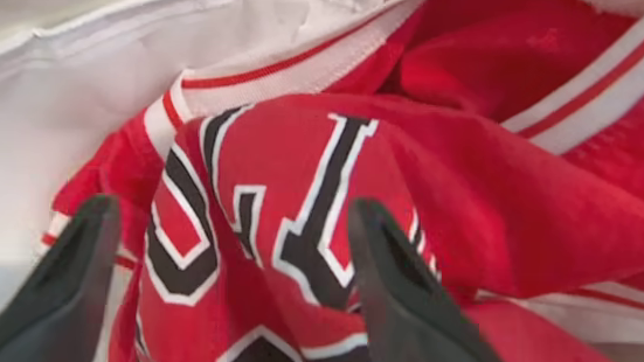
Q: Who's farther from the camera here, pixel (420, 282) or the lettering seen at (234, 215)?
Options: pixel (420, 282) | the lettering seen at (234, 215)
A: the lettering seen at (234, 215)
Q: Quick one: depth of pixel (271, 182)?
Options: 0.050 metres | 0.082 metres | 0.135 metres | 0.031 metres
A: 0.135 metres
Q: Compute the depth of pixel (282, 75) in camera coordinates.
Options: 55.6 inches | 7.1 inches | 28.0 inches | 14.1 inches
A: 7.1 inches
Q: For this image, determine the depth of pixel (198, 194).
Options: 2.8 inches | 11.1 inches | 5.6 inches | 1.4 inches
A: 5.6 inches
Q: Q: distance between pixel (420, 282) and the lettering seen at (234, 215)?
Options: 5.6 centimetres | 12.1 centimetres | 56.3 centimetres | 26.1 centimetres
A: 5.6 centimetres
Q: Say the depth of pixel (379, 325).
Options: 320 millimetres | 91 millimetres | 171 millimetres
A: 91 millimetres
